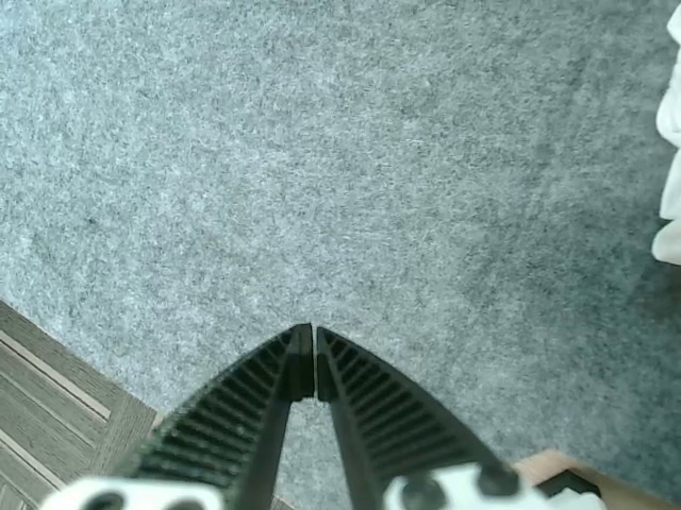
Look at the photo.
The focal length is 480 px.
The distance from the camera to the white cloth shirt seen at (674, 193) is 186 millimeters.
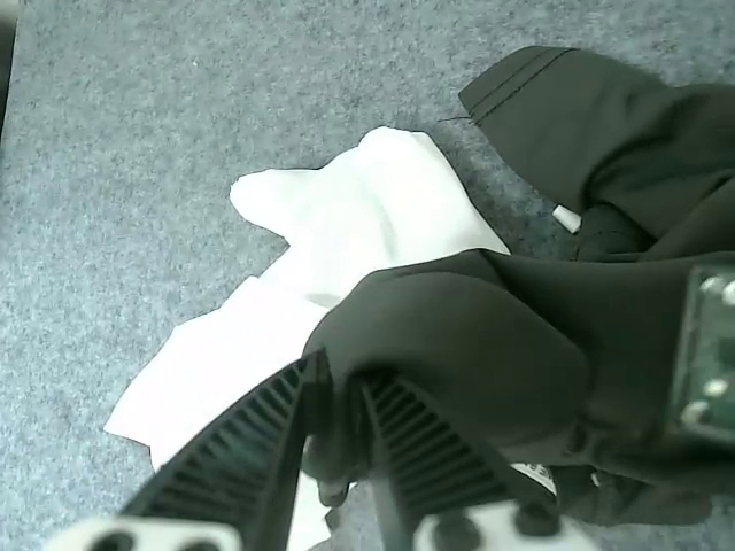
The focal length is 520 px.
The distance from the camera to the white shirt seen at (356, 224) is 238 millimeters.
